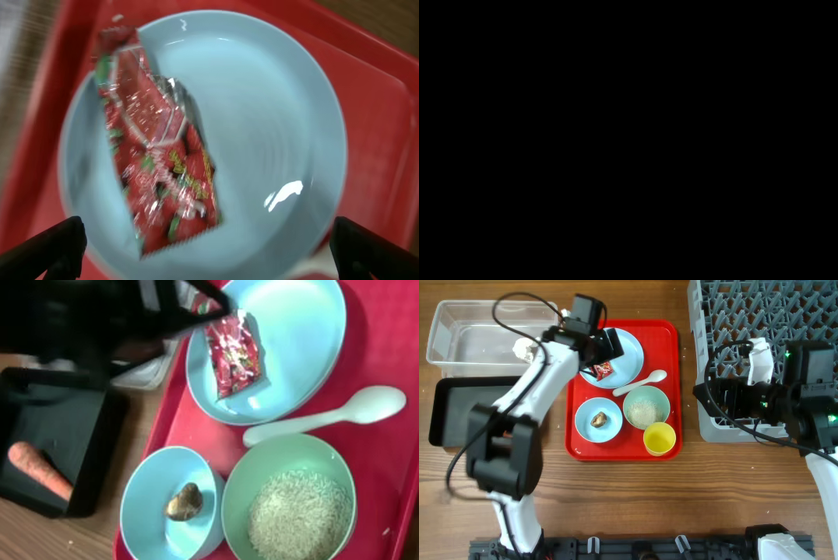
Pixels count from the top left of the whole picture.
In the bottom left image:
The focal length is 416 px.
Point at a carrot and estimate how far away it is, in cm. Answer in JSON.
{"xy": [40, 468], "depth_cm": 54.6}
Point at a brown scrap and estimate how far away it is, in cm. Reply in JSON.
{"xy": [184, 504], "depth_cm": 39.8}
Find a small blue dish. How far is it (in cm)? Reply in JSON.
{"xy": [152, 532], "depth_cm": 43.3}
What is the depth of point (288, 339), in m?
0.425
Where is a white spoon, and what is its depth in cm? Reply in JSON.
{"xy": [331, 417], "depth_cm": 37.8}
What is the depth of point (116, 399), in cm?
50.4
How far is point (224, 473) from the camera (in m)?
0.425
